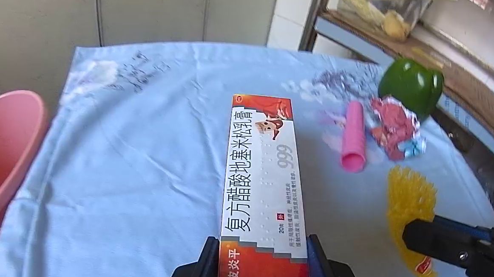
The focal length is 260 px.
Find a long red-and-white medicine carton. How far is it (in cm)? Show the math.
Pixel: (263, 195)
Opposite edges: (222, 202), (303, 205)
Size in the image = sqrt((303 - 222)^2 + (205 - 202)^2) = 81 px
True size: about 3.9 cm
Depth = focal length * true size / size in the image = 260 * 3.9 / 81 = 12.5 cm
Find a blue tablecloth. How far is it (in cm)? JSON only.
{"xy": [103, 195], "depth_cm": 17.3}
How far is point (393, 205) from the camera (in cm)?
14.6
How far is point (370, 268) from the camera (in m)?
0.178
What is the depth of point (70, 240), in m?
0.143
